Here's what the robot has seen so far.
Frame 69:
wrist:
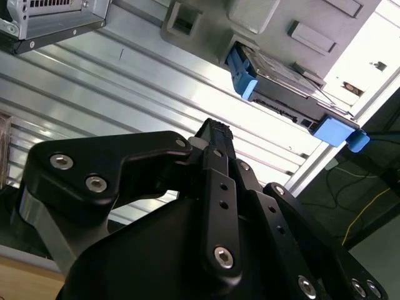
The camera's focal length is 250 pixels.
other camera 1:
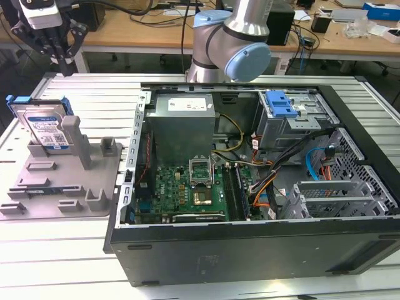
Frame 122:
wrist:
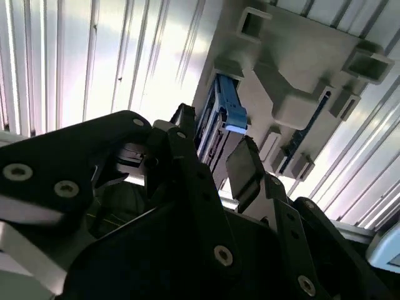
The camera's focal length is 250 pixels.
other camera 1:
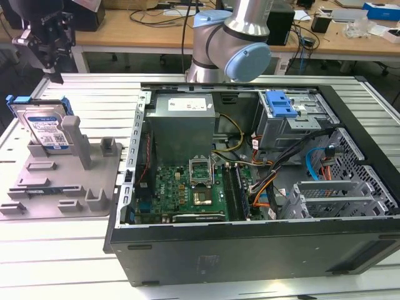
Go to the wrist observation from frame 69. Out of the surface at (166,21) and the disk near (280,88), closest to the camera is the disk near (280,88).
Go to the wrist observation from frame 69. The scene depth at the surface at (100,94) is 14.1 inches.
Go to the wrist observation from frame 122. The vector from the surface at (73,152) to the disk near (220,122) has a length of 5.5 inches.
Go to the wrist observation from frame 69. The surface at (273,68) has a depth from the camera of 8.9 inches.
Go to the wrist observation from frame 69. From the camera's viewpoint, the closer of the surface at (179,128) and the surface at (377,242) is the surface at (179,128).
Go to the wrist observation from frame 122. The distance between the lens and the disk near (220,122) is 8.0 inches.
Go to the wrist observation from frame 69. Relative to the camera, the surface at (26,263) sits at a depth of 33.6 inches.
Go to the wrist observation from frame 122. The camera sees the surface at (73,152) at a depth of 3.0 inches.
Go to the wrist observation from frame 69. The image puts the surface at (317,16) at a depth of 11.3 inches.
